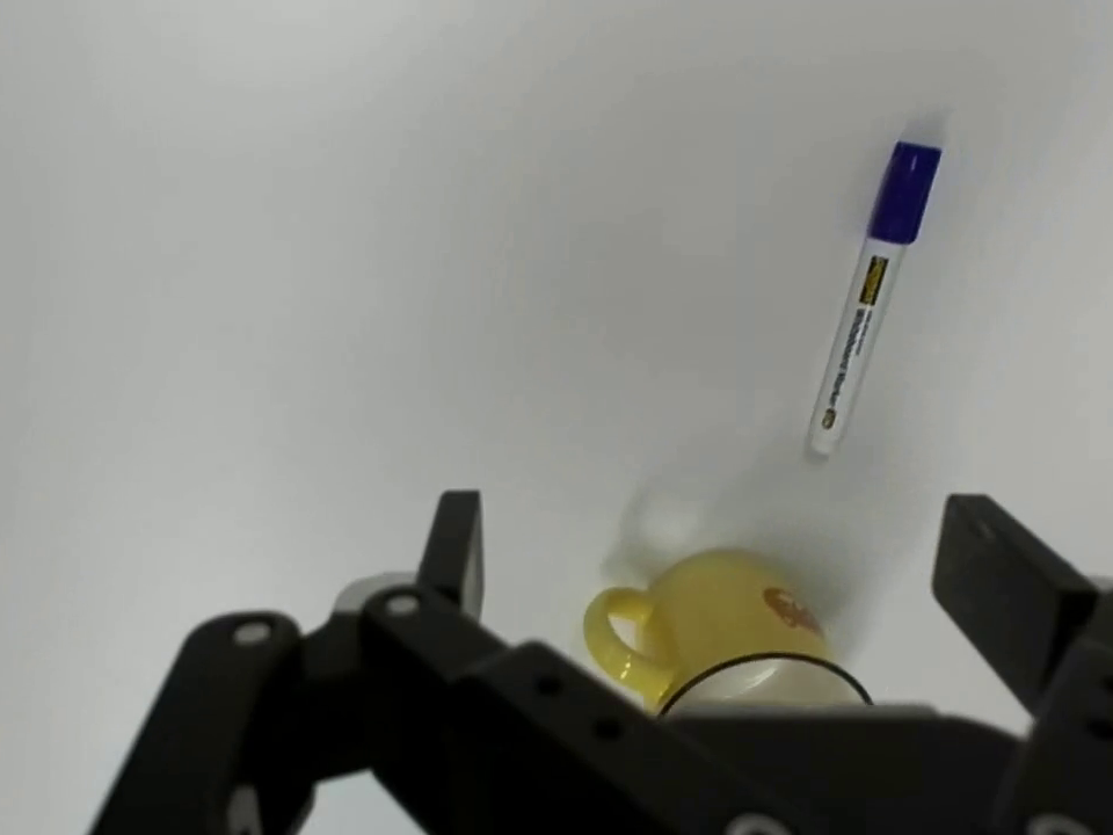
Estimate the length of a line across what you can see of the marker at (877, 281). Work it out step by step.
Real span ≈ 13.4 cm
Opposite edges: (824, 455), (919, 145)
Span in the image = √((919 − 824)² + (455 − 145)²) = 324 px
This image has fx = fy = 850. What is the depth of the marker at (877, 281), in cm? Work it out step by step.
Distance = focal length × real span ÷ span in the image = 850 × 13.4 ÷ 324 = 35.2 cm
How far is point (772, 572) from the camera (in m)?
0.408
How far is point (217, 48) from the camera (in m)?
0.318
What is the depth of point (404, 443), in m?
0.381
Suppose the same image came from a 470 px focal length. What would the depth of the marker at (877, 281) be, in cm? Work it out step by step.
Distance = focal length × real span ÷ span in the image = 470 × 13.4 ÷ 324 = 19.4 cm
